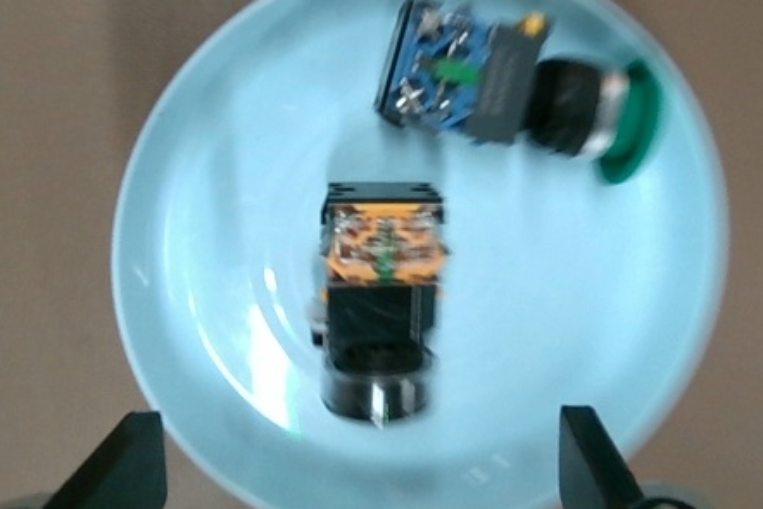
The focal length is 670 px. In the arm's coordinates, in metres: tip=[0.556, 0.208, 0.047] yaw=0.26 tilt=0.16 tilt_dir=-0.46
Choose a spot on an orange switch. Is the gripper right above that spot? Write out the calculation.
Orange switch: at (382, 304)
Going straight down, the gripper lands at: (359, 364)
Gap right in the picture ~ 0.007 m
Gap up in the picture ~ 0.018 m
Picture right, in the arm's axes = (cos(yaw), sin(yaw)) = (cos(0.26), sin(0.26)) = (0.966, 0.257)
Picture up, in the arm's axes = (-sin(yaw), cos(yaw)) = (-0.257, 0.966)
Move = gap right * picture right + gap up * picture up = 0.007 * (0.966, 0.257) + 0.018 * (-0.257, 0.966) = (0.002, 0.019) m
Target = tip + move = (0.556, 0.208) + (0.002, 0.019) = (0.558, 0.227) m
Length of the move = sqrt(0.002**2 + 0.019**2) = 0.019 m
Lined up (within 0.02 m)? 0.019 < 0.02, so yes
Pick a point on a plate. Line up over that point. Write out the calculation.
Plate: at (221, 182)
Going straight down, the gripper lands at: (359, 364)
Gap right in the picture ~ -0.039 m
Gap up in the picture ~ 0.051 m
Picture right, in the arm's axes = (cos(yaw), sin(yaw)) = (cos(0.26), sin(0.26)) = (0.966, 0.257)
Picture up, in the arm's axes = (-sin(yaw), cos(yaw)) = (-0.257, 0.966)
Move = gap right * picture right + gap up * picture up = -0.039 * (0.966, 0.257) + 0.051 * (-0.257, 0.966) = (-0.051, 0.039) m
Target = tip + move = (0.556, 0.208) + (-0.051, 0.039) = (0.505, 0.247) m
Length of the move = sqrt((-0.051)**2 + 0.039**2) = 0.064 m
Already lined up (within 0.02 m)? 0.064 >= 0.02, so no
